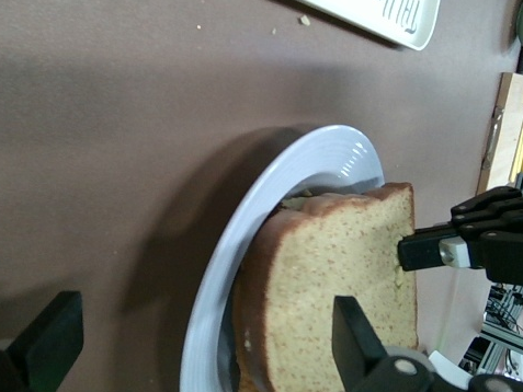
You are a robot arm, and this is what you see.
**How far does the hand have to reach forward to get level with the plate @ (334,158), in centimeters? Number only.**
10

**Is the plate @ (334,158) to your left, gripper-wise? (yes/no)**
no

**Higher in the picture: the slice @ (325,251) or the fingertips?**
the slice @ (325,251)

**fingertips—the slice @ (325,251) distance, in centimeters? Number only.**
9

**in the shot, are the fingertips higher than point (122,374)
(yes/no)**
yes

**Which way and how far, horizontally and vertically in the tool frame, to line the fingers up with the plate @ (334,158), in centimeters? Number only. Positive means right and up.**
(7, 5)

